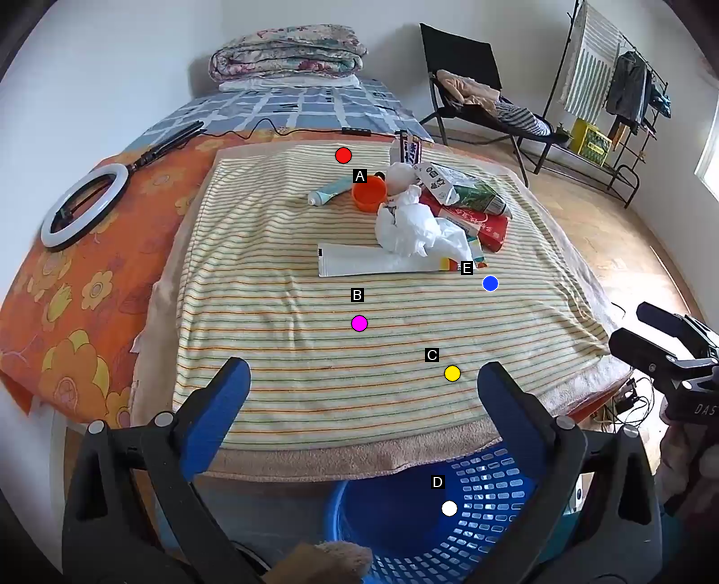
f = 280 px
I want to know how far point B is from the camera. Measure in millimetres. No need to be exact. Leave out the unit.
251
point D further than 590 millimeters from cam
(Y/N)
N
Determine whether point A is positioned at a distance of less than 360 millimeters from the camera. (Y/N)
N
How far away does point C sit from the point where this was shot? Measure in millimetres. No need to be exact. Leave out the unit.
233
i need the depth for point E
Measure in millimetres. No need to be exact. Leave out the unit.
309
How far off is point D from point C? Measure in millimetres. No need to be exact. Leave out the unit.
357
